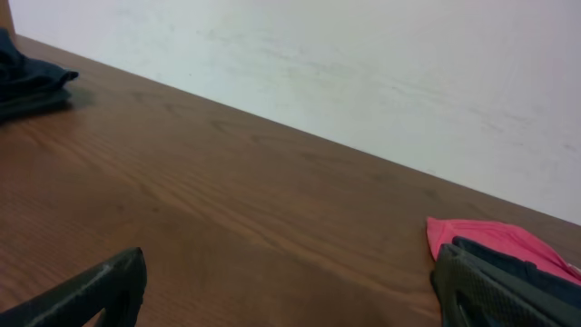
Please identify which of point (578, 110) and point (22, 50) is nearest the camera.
Point (578, 110)
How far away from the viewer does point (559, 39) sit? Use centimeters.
About 42.9 centimeters
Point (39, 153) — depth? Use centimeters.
About 38.5 centimeters
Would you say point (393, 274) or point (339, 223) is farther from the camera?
Point (339, 223)
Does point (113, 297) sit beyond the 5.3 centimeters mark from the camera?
Yes
